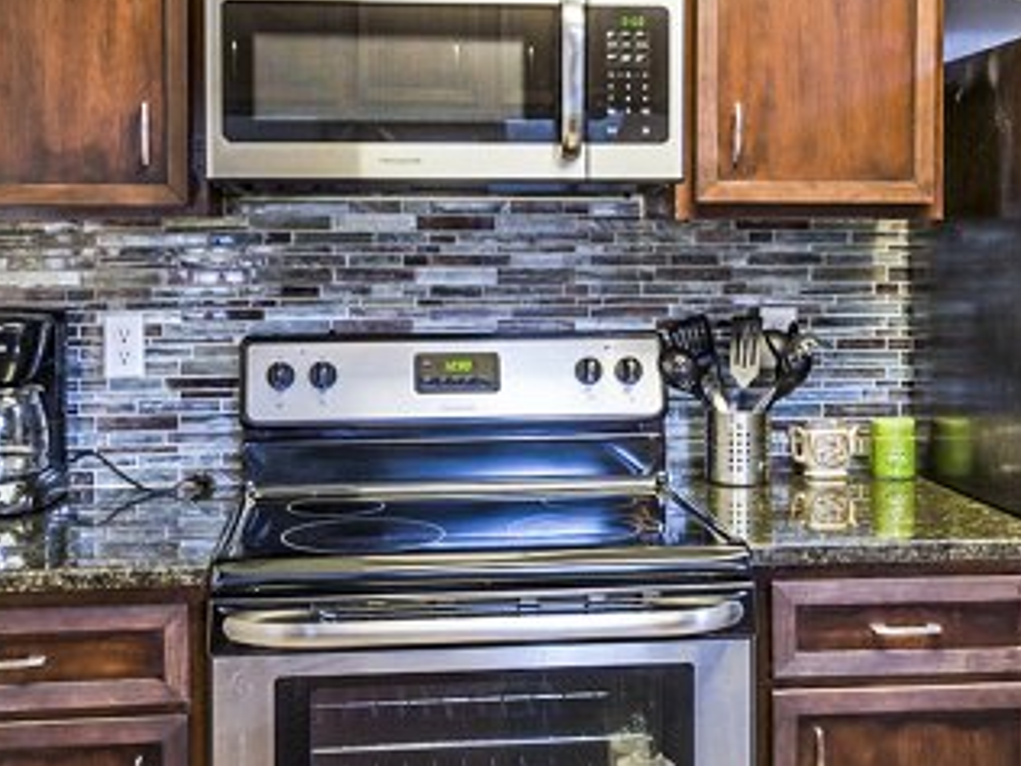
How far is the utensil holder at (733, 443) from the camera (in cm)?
258.4
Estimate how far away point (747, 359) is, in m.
2.590
